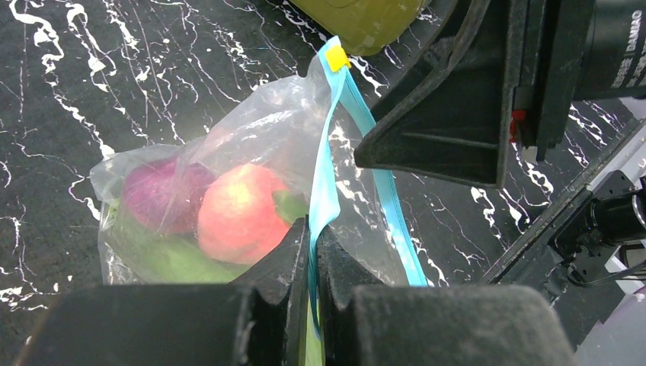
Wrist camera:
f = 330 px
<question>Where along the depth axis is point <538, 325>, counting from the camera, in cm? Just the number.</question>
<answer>3.0</answer>
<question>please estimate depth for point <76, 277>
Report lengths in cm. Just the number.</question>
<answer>28.8</answer>
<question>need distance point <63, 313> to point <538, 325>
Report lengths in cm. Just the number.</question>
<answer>4.5</answer>
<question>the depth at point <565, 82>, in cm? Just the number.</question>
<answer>12.8</answer>
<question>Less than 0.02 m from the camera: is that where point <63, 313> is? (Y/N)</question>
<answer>N</answer>
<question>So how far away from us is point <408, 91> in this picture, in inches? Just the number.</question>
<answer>8.2</answer>
